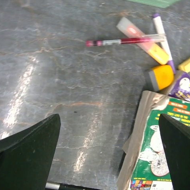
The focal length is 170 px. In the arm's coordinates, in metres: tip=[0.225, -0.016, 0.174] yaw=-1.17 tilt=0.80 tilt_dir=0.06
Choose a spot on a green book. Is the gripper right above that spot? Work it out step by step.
Green book: pixel (156, 158)
Going straight down, the gripper lands at: (80, 94)
Gap right in the image ≈ 0.130 m
Gap up in the image ≈ -0.120 m
Image right, in the arm's axes = (cos(yaw), sin(yaw)) = (cos(-1.17), sin(-1.17)) = (0.390, -0.921)
Image up, in the arm's axes = (-sin(yaw), cos(yaw)) = (0.921, 0.390)
Move = gap right × image right + gap up × image up = 0.130 × (0.390, -0.921) + (-0.120) × (0.921, 0.390) = (-0.060, -0.167) m
Target = tip + move = (0.225, -0.016) + (-0.060, -0.167) = (0.165, -0.183) m
Distance to move = √((-0.060)² + (-0.167)²) = 0.177 m
Lined up (within 0.02 m)? 0.177 ≥ 0.02, so no
